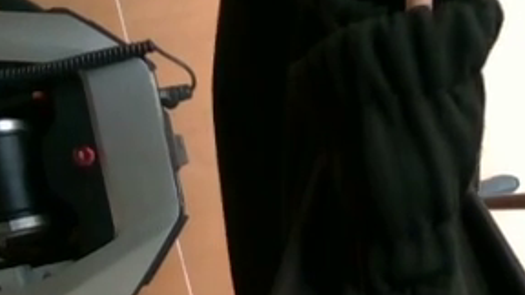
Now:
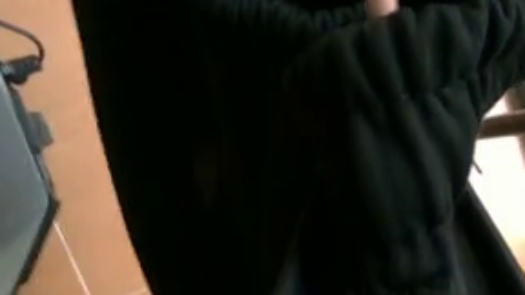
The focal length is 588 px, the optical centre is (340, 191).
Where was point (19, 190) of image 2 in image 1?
[156, 200]
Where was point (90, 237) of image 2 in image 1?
[204, 254]
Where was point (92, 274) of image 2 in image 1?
[200, 288]
